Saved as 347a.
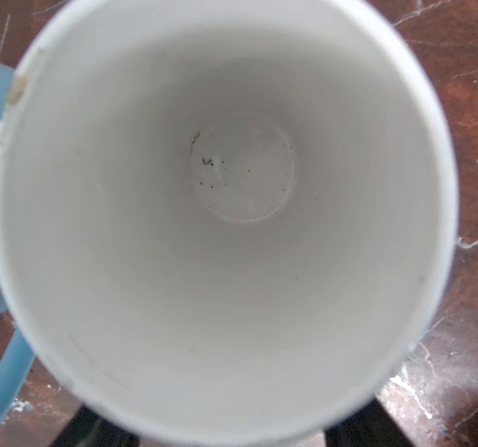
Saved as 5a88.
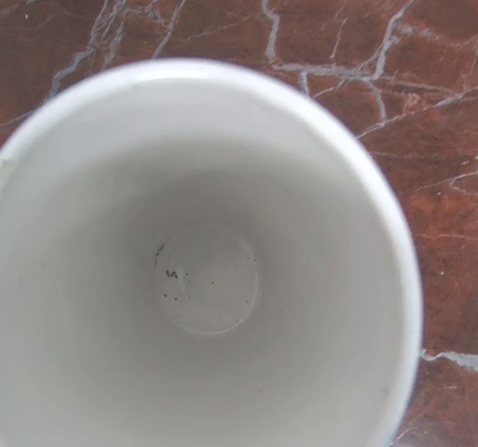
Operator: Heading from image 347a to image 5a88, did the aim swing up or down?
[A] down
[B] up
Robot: [B] up
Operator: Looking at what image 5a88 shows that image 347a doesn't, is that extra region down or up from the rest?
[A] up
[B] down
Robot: [A] up
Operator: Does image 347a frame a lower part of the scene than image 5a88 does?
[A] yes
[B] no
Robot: [A] yes
